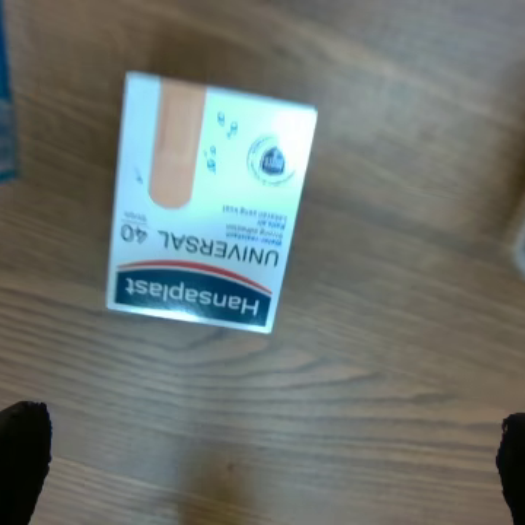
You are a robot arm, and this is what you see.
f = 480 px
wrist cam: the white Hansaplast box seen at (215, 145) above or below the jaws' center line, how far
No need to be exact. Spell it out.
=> up: three centimetres
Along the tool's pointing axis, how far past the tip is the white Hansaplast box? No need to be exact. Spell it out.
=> thirteen centimetres
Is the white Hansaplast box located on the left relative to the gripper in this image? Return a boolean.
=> true
